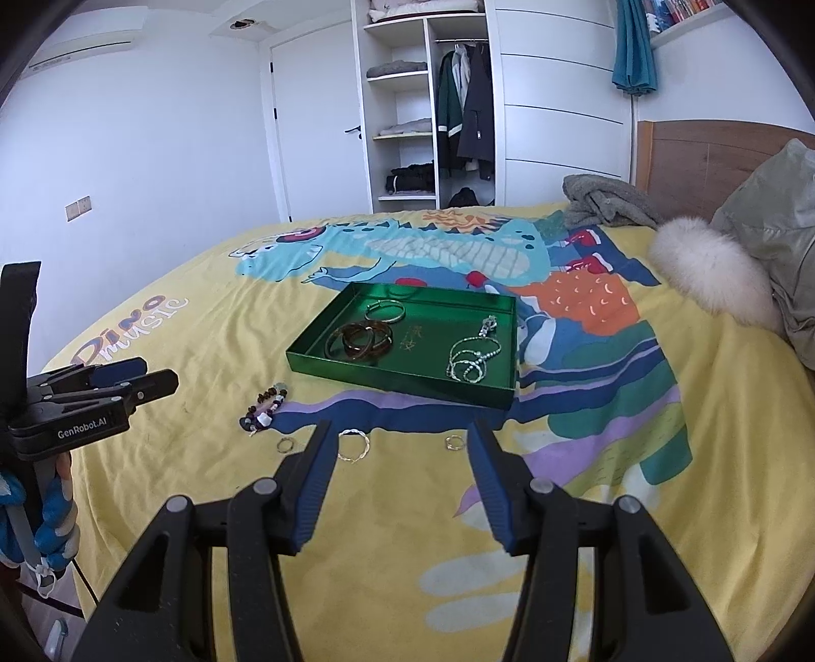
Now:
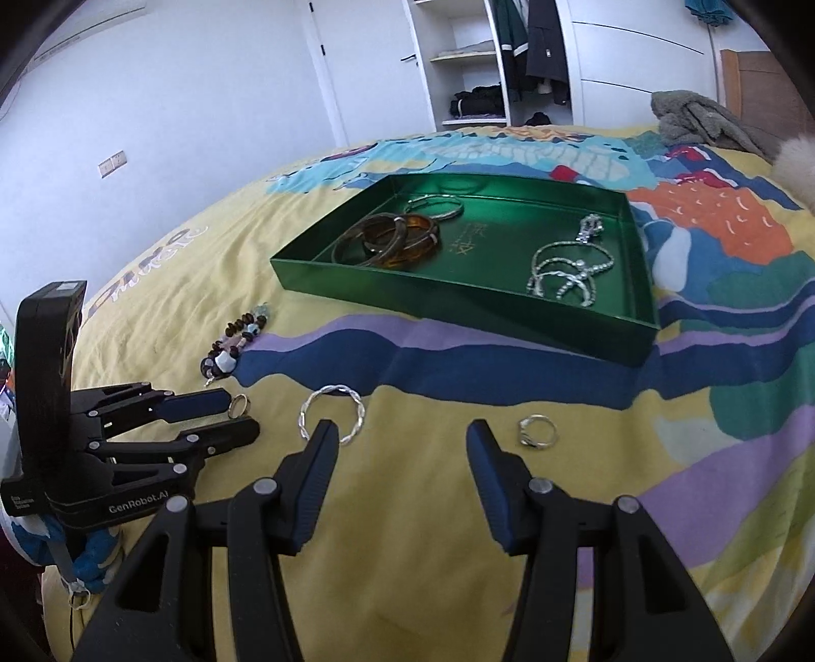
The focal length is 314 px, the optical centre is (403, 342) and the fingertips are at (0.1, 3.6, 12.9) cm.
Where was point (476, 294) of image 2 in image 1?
[419, 379]
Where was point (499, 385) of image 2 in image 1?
[434, 423]
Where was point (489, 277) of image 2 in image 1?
[424, 365]
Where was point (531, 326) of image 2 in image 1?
[449, 394]
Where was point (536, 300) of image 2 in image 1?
[451, 381]
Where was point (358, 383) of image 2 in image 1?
[362, 427]
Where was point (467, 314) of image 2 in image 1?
[414, 389]
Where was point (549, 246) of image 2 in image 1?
[461, 341]
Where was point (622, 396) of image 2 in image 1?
[498, 423]
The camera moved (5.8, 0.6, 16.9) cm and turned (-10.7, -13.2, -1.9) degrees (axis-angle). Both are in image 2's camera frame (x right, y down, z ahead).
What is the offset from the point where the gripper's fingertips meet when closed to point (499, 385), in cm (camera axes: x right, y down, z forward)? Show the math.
Match in image 1: (434, 423)
Lens distortion: too large to triangulate
Depth ≈ 16.2 cm
Right of the camera ≈ 5.2 cm
Down from the camera ≈ 2.3 cm
Offset = (right, down, depth) - fingertips = (5.2, 2.3, 16.2) - (0.1, 3.6, 12.9) = (5.1, -1.3, 3.3) cm
Between the fingers? no
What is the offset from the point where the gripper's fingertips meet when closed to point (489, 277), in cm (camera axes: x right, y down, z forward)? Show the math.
Match in image 1: (424, 365)
Lens distortion: too large to triangulate
Depth ≈ 22.7 cm
Right of the camera ≈ 6.5 cm
Down from the camera ≈ -4.9 cm
Offset = (right, down, depth) - fingertips = (6.5, -4.9, 22.7) - (0.1, 3.6, 12.9) = (6.4, -8.5, 9.8) cm
Between the fingers? no
